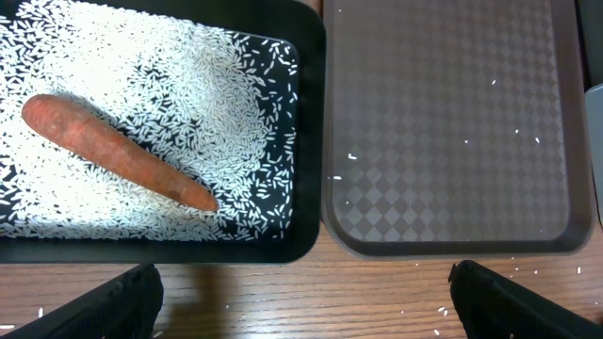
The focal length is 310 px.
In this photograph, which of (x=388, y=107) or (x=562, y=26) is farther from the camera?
(x=562, y=26)

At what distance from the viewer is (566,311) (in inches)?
2.47

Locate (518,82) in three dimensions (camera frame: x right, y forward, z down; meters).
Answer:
(0.230, 0.325, -0.094)

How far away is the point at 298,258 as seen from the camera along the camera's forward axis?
0.200m

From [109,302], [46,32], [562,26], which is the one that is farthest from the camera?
[562,26]

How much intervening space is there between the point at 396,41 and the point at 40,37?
28.1cm

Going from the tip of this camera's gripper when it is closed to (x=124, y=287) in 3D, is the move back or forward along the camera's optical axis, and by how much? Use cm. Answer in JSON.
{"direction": "back", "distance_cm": 1.8}

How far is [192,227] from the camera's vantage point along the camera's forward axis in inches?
8.63

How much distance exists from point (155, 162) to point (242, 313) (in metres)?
0.125

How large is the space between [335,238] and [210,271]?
96 mm

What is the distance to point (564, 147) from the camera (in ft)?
1.088

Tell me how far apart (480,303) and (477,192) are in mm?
244

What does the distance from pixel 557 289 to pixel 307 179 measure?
291 millimetres

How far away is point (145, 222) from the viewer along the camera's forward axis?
0.211 meters

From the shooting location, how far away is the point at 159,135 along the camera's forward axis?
22.0 cm

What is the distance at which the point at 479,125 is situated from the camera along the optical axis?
0.303 m

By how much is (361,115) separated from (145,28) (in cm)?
18.3

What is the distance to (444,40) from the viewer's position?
30.5 centimetres

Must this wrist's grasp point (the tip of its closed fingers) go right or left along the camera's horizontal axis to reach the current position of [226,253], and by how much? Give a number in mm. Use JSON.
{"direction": "left", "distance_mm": 53}

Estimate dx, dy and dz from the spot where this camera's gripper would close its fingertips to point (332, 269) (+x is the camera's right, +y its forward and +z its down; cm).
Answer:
(2.4, 15.3, 4.7)

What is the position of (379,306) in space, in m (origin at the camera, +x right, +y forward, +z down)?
(0.063, 0.256, 0.115)

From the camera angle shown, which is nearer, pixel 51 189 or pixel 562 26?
pixel 51 189

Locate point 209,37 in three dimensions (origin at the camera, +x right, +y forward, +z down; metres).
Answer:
(-0.074, 0.239, -0.104)

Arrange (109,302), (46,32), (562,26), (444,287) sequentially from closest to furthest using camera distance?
(109,302), (46,32), (444,287), (562,26)

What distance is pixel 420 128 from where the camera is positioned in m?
0.284

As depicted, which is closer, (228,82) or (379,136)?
(228,82)

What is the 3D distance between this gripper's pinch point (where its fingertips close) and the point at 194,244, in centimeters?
14.5
